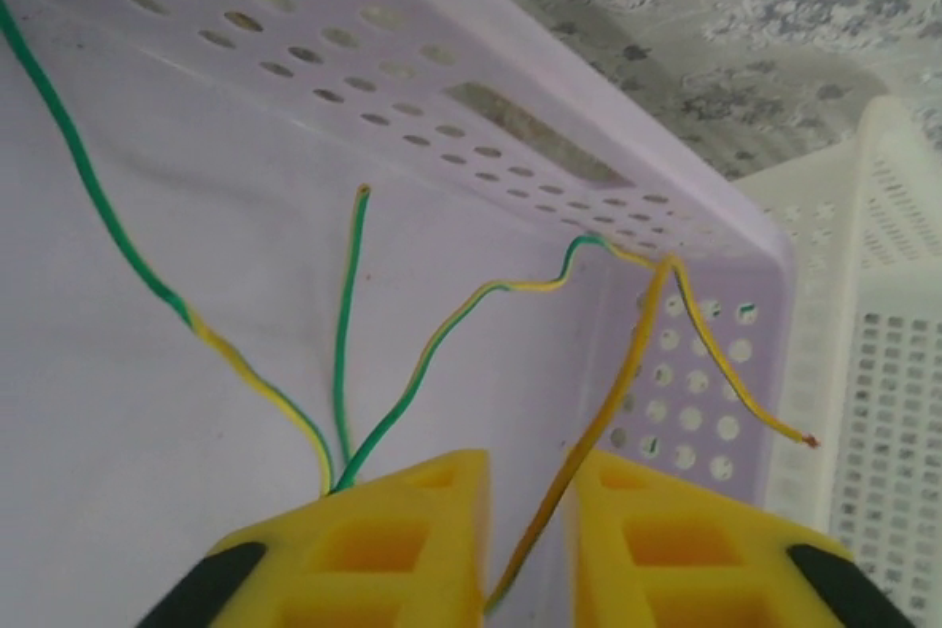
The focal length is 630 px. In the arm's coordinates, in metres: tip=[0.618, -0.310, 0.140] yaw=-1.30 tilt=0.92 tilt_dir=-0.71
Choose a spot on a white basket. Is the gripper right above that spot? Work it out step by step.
White basket: pixel (888, 290)
Going straight down, the gripper lands at: (230, 382)
Error right in the image ≈ 0.402 m
Error up in the image ≈ 0.010 m
Image right, in the arm's axes = (cos(yaw), sin(yaw)) = (cos(-1.30), sin(-1.30)) = (0.267, -0.964)
Image up, in the arm's axes = (-sin(yaw), cos(yaw)) = (0.964, 0.267)
Move = error right × image right + error up × image up = 0.402 × (0.267, -0.964) + 0.010 × (0.964, 0.267) = (0.117, -0.385) m
Target = tip + move = (0.618, -0.310) + (0.117, -0.385) = (0.735, -0.695) m
Distance to move = √(0.117² + (-0.385)²) = 0.402 m
Lined up (within 0.02 m)? 0.402 ≥ 0.02, so no
